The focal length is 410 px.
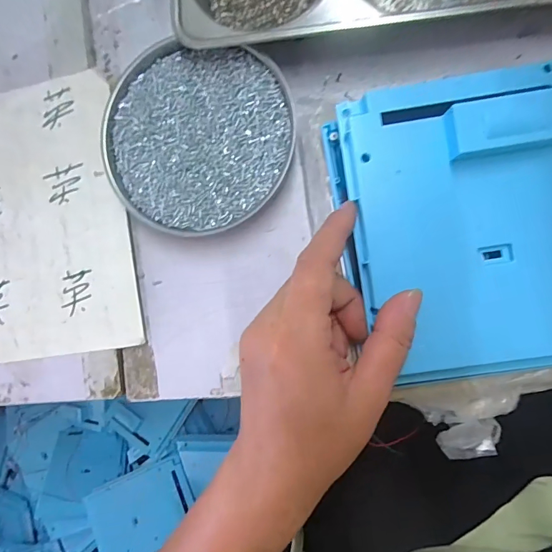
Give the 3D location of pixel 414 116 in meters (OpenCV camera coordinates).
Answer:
(0.071, -0.082, 0.212)

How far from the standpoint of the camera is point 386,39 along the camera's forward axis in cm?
28.9

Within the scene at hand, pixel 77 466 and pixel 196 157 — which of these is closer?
pixel 196 157

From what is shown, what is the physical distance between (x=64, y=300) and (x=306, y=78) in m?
0.246

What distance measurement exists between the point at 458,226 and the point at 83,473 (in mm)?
763

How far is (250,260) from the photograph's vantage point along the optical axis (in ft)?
0.996

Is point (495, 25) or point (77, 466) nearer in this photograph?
point (495, 25)

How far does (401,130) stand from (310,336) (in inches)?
4.54

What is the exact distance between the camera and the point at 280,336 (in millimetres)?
191

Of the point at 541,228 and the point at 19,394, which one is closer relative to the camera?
the point at 541,228

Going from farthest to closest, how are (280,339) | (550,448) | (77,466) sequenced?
1. (77,466)
2. (550,448)
3. (280,339)

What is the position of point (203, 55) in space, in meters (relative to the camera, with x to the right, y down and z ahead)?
(-0.050, -0.153, 0.288)

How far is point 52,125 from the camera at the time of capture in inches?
12.57

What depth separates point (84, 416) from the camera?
0.774 m

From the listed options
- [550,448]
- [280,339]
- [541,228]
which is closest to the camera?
[280,339]

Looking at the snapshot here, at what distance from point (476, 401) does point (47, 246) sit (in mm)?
323

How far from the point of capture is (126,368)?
1.051 feet

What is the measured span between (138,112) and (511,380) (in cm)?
30.0

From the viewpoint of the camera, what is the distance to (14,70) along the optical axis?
12.92 inches

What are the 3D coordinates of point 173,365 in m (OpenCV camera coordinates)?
(-0.078, 0.068, 0.316)

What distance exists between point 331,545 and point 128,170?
33.6cm

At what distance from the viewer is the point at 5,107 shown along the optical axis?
329 millimetres

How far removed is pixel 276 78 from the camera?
0.907 feet
